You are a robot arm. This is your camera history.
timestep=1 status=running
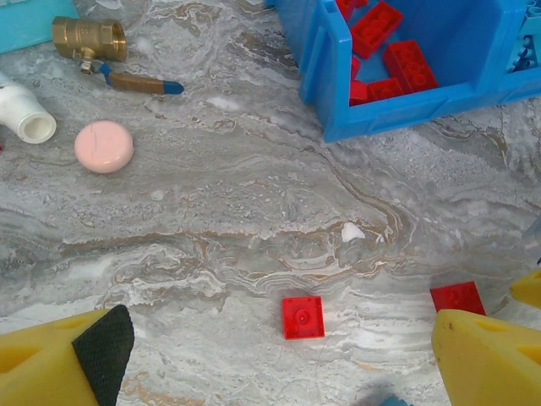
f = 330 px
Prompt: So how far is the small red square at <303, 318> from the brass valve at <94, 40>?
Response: approximately 31.7 centimeters

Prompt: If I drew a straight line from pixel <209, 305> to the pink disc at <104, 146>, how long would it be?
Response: approximately 16.6 centimeters

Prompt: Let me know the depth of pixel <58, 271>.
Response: approximately 27.2 centimeters

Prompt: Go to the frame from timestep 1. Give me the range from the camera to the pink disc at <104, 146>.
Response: approximately 29.0 centimeters

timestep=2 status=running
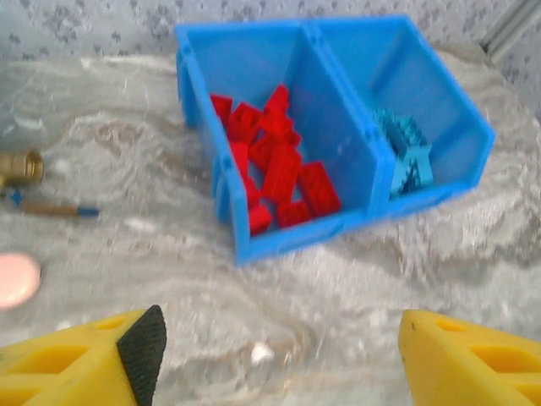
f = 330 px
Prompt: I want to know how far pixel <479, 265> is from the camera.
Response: approximately 41.7 centimeters

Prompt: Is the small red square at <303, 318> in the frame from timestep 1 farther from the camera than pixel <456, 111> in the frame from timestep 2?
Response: no

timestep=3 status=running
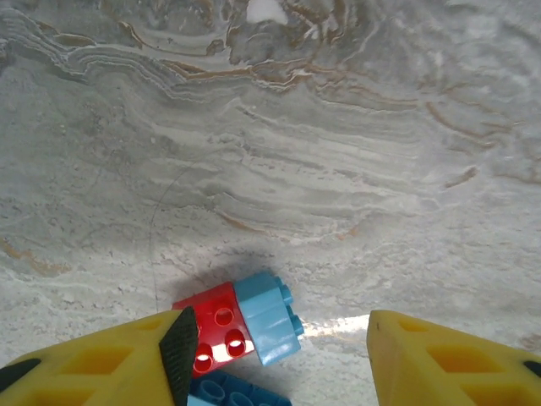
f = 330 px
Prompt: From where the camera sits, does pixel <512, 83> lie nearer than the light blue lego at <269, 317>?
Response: no

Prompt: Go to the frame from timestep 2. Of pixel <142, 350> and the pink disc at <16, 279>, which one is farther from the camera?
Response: the pink disc at <16, 279>

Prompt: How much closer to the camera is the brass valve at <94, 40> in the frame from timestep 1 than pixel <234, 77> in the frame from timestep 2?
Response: 9.7 centimeters

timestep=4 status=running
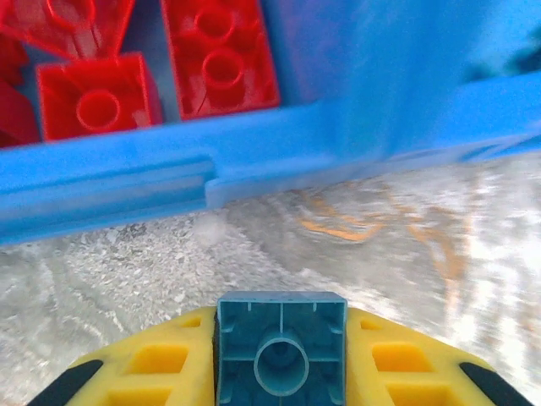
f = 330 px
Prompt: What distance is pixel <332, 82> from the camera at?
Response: approximately 6.8 centimeters

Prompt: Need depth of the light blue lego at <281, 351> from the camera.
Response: approximately 8.2 centimeters

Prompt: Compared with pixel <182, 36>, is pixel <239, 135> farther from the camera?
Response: no

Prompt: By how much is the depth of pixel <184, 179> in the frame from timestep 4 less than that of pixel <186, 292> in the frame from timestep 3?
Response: 9.4 centimeters

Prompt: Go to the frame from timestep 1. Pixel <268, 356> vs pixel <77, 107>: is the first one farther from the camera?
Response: no

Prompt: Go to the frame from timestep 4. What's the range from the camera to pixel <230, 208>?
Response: approximately 12.7 centimeters

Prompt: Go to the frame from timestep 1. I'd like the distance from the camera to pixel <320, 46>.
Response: approximately 26.3 centimeters

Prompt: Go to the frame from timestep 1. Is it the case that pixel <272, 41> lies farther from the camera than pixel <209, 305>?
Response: yes

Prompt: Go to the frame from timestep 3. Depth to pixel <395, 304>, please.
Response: approximately 19.3 centimeters

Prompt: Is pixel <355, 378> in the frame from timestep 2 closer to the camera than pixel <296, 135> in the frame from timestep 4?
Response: no

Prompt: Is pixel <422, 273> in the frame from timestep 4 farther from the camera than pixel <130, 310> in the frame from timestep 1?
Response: no

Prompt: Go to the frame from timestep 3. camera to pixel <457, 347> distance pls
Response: approximately 6.8 centimeters

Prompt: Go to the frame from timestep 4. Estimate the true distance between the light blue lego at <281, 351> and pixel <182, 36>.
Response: approximately 10.0 centimeters

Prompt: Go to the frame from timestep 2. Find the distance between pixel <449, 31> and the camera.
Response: approximately 63.5 centimeters

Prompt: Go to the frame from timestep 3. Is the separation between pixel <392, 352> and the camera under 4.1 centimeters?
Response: no

